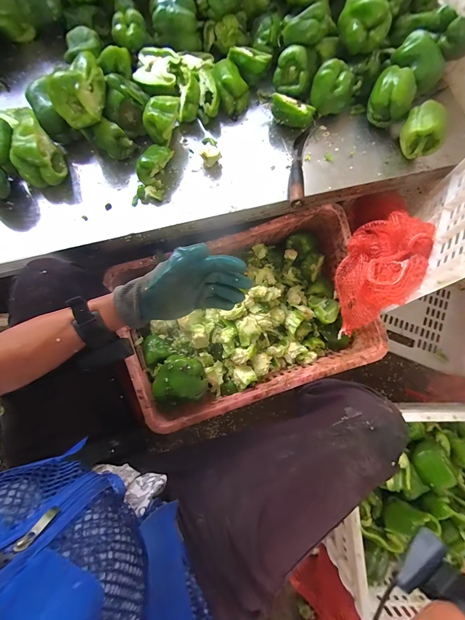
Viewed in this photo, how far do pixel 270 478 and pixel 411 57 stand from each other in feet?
2.464

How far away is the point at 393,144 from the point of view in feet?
1.799

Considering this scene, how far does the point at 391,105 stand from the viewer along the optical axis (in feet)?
1.640

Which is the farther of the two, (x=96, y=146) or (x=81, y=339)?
(x=96, y=146)

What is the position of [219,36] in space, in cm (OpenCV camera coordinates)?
(-2.7, -55.5, 55.4)

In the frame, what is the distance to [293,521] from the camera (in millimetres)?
339

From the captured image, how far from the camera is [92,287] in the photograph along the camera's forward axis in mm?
452

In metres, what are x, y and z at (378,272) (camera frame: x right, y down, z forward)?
(0.260, -0.066, 0.487)

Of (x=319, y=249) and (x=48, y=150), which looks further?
(x=319, y=249)

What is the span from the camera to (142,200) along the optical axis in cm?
50.3

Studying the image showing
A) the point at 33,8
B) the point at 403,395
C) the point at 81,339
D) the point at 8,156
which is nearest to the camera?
the point at 81,339

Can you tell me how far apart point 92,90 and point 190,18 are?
248 millimetres

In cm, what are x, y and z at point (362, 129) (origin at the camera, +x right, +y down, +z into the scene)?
(26.5, -36.7, 55.5)

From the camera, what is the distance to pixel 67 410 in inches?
17.38

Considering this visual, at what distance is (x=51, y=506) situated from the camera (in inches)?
8.99

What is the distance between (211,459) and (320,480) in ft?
0.601

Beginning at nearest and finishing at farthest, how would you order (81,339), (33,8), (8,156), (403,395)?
(81,339) → (8,156) → (33,8) → (403,395)

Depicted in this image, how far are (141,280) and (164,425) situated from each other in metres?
0.306

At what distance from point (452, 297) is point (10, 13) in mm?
1250

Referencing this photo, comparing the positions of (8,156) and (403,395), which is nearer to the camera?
(8,156)

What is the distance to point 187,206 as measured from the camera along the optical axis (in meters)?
0.512

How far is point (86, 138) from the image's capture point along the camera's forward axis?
50.5cm

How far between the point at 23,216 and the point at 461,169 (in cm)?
81.0
